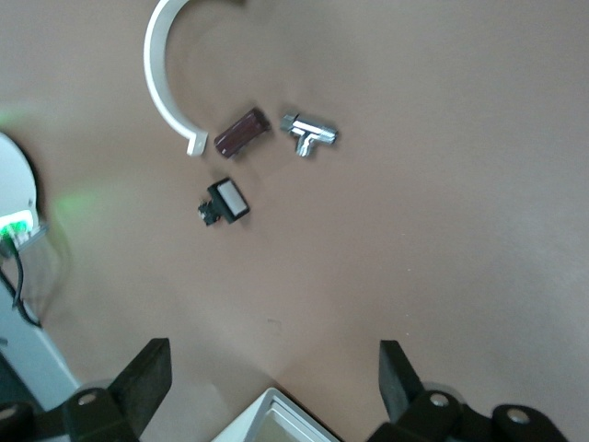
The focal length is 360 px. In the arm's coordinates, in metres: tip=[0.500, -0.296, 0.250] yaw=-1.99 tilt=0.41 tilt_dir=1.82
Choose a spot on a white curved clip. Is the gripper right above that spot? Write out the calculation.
White curved clip: pixel (180, 122)
Going straight down, the gripper lands at: (362, 207)
Offset right in the picture ~ -0.216 m
Offset up in the picture ~ 0.092 m
Picture right, in the arm's axes = (cos(yaw), sin(yaw)) = (cos(-1.99), sin(-1.99)) = (-0.407, -0.913)
Picture up, in the arm's axes = (-sin(yaw), cos(yaw)) = (0.913, -0.407)
Move = offset right * picture right + offset up * picture up = -0.216 * (-0.407, -0.913) + 0.092 * (0.913, -0.407) = (0.172, 0.160) m
New position = tip + move = (0.500, -0.296) + (0.172, 0.160) = (0.672, -0.136) m
Distance to move = sqrt(0.172**2 + 0.160**2) = 0.235 m
Lined up (within 0.02 m)? 0.235 >= 0.02, so no
